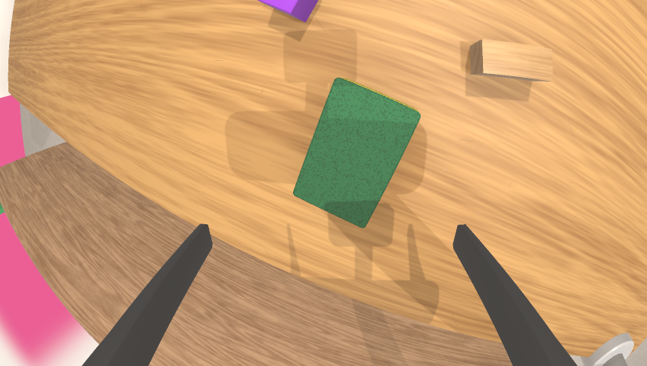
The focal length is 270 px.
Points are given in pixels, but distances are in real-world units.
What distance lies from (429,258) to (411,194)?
6.3cm

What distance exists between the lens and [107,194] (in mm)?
632

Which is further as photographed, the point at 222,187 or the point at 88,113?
the point at 88,113

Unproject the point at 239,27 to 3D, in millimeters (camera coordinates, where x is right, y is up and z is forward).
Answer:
(-69, 128, 192)

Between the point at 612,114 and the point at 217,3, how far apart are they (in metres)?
0.348

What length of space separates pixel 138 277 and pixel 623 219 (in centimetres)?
76.2

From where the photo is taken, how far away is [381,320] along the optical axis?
0.554 m

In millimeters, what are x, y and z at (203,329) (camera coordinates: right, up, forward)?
(-220, -269, 415)

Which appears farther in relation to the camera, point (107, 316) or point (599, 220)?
point (107, 316)

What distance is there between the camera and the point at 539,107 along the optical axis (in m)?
0.151

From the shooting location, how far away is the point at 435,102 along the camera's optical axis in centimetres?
17.5

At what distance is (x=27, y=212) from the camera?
42.5 cm

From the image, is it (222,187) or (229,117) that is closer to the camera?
(229,117)

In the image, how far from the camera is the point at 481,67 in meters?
0.133

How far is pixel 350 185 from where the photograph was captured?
185 millimetres

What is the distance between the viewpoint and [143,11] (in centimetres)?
20.8

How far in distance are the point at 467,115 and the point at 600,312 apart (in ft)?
1.012
